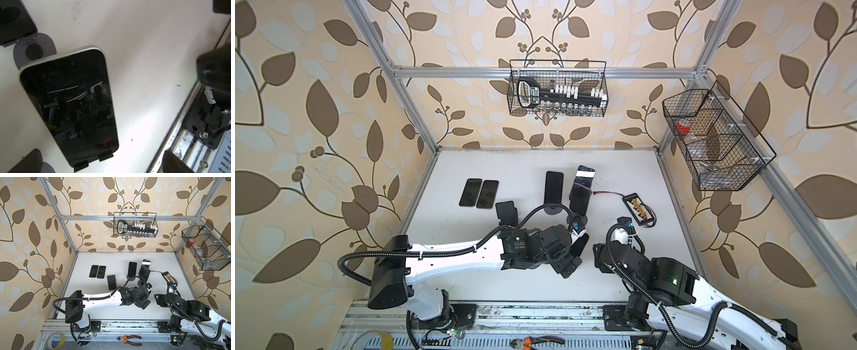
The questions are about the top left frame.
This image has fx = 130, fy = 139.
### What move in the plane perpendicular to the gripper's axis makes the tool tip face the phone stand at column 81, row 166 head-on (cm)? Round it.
Left by 3cm; down by 8cm.

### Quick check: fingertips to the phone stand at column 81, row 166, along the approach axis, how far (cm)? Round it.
5cm.

